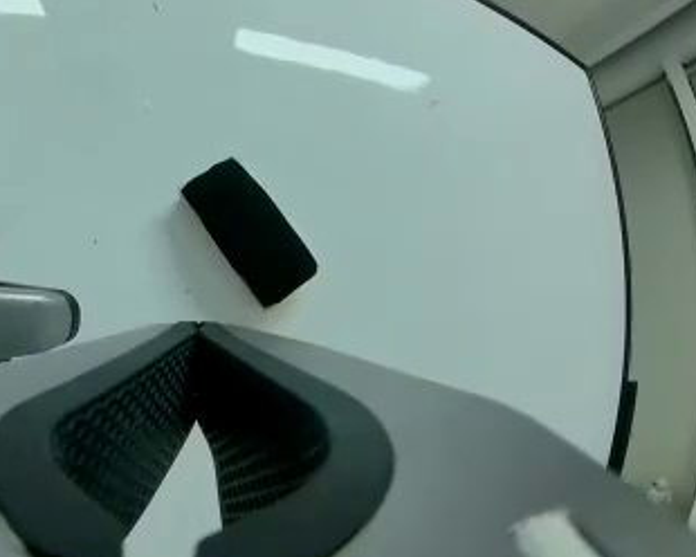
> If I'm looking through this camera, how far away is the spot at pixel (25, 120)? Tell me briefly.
Around 164 mm.
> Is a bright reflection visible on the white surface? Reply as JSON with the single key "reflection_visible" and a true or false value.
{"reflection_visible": true}
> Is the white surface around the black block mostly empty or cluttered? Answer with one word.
Empty
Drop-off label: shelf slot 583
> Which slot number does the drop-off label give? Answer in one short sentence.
The label gives slot 583.
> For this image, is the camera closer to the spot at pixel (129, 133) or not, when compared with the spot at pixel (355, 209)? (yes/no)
yes
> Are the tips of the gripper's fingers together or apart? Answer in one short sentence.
The fingertips are together, so the gripper is closed.
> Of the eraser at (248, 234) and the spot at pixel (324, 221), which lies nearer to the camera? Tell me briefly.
the eraser at (248, 234)
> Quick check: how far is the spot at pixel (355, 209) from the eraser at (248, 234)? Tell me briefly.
Just about 107 mm.
